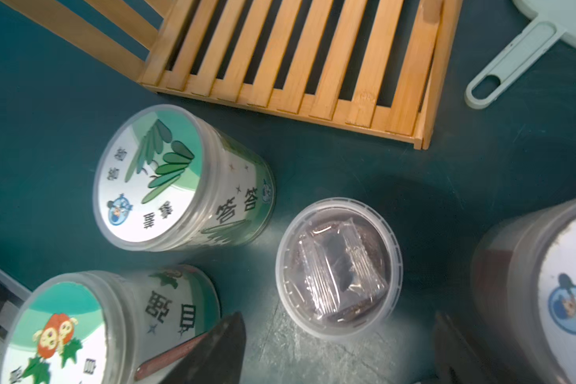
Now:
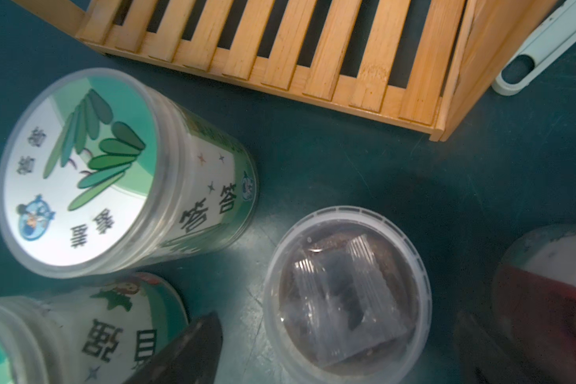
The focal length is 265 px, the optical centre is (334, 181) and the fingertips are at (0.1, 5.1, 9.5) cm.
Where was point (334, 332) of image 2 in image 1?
[329, 293]
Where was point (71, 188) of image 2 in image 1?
[143, 188]
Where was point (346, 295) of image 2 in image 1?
[338, 265]
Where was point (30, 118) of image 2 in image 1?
[115, 141]
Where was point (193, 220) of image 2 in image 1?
[225, 214]
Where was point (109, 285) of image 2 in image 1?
[161, 269]
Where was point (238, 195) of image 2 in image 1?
[259, 197]
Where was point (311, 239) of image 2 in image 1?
[311, 223]
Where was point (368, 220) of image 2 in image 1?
[354, 207]
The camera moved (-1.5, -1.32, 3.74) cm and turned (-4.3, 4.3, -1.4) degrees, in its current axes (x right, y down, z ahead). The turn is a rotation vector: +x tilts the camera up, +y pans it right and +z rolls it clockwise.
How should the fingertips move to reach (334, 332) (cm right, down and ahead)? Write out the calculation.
Match in image 1: (329, 293)
Lens distortion: small
With the camera's turn undone = (329, 293) rotated by (4.3, -4.3, 1.4) degrees = (307, 270)
Parallax in y = 270 − 332 = -62 px
Pixels from centre = 270 − 181 = 89 px
Depth = (focal length × move down − pixels from centre × move ahead) / parallax = (265 × (-1.32) − 89 × 3.74) / (-62) = (-349.8 − 332.86) / (-62) = -682.66 / (-62) = 11.0 cm
Right of the camera ≈ 0.0 cm
Down from the camera ≈ 5.9 cm
Offset = (right, down, depth) − fingertips = (0.0, 5.9, 11.0) − (0.1, 5.1, 9.5) = (-0.1, 0.8, 1.5) cm
Between the fingers? maybe
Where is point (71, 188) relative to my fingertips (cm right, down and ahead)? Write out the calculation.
Match in image 1: (143, 188)
Lens distortion: small
With the camera's turn undone = (143, 188) rotated by (4.3, -4.3, 1.4) degrees = (111, 163)
Parallax in x = 111 − 71 = 40 px
Pixels from centre = 111 − 334 = -223 px
Depth = (focal length × move right − pixels from centre × move ahead) / parallax = (265 × (-1.5) − (-223) × 3.74) / 40 = (-397.5 − (-834.02)) / 40 = 436.52 / 40 = 10.9 cm
Right of the camera = (x − centre x) × depth / focal length = (71 − 334) × 10.9 / 265 = -10.8 cm
Down from the camera = (y − centre y) × depth / focal length = (188 − 181) × 10.9 / 265 = 0.3 cm
Offset = (right, down, depth) − fingertips = (-10.8, 0.3, 10.9) − (0.1, 5.1, 9.5) = (-10.9, -4.8, 1.4) cm
Between the fingers? no
